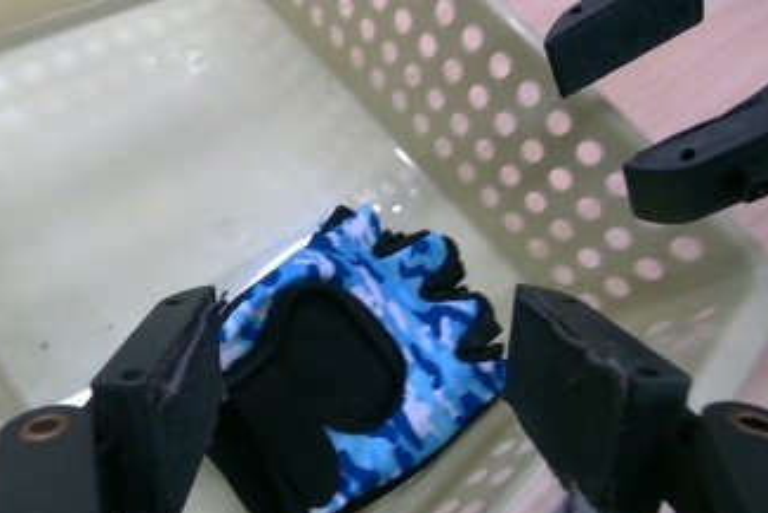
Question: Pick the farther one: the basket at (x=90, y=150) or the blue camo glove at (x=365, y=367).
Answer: the basket

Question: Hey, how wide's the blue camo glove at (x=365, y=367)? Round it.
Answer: 11 cm

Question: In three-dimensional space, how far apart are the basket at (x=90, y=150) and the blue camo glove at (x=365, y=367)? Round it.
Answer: 14 cm

